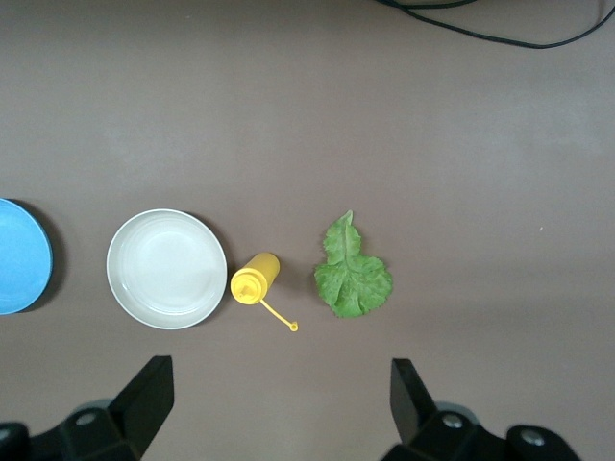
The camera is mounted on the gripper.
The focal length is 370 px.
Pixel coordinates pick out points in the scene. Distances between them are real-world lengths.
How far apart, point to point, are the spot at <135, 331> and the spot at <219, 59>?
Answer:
approximately 47 centimetres
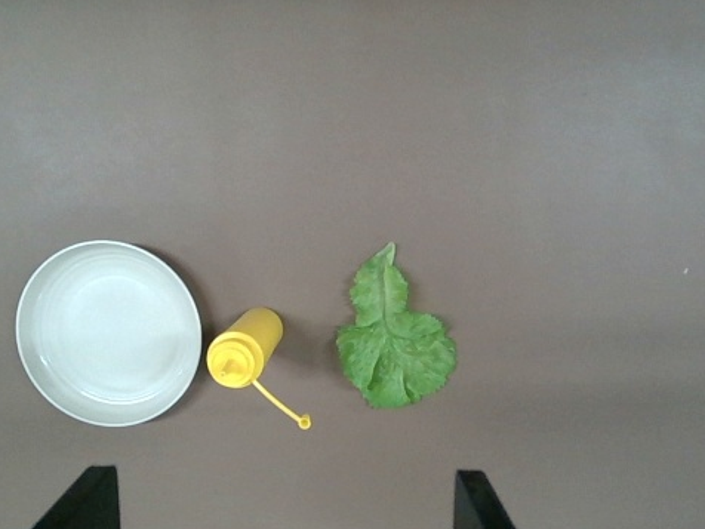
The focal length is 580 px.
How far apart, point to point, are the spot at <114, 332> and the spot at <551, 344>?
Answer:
approximately 47 centimetres
